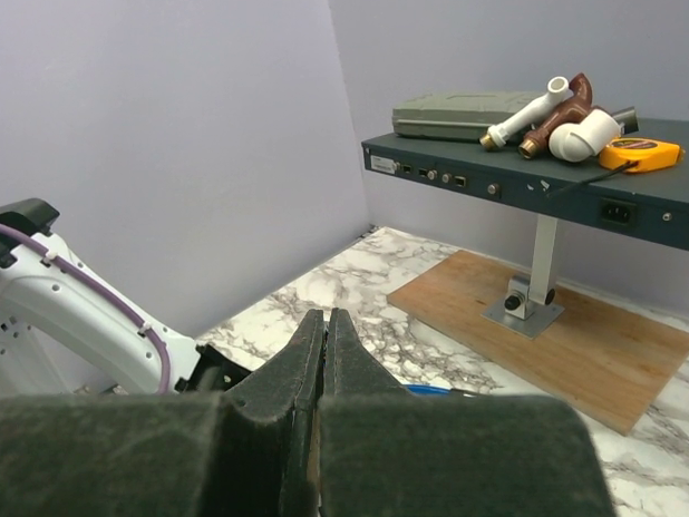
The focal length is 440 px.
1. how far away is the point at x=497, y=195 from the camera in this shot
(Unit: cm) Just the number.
49
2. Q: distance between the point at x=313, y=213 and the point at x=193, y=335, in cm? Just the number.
39
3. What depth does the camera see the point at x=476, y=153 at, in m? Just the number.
0.53
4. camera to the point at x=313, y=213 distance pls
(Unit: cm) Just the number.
105
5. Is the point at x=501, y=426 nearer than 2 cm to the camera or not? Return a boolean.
false
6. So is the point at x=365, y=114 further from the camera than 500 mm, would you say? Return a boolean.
true
